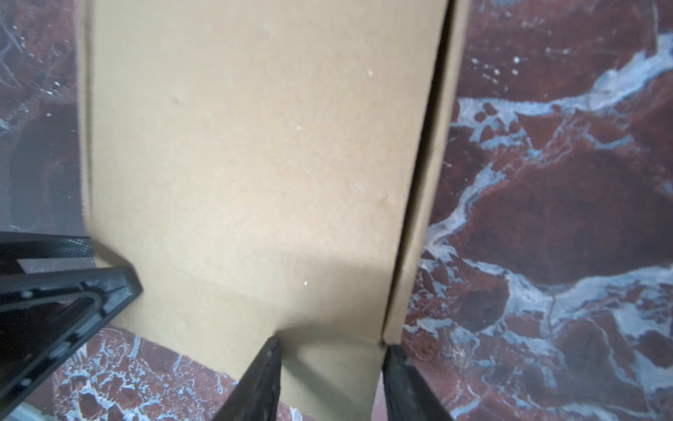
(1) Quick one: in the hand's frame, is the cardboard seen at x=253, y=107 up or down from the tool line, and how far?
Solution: Up 8.1 centimetres.
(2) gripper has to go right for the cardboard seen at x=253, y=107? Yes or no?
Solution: no
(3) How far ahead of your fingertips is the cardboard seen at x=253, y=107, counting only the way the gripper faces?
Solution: Roughly 2.8 centimetres.
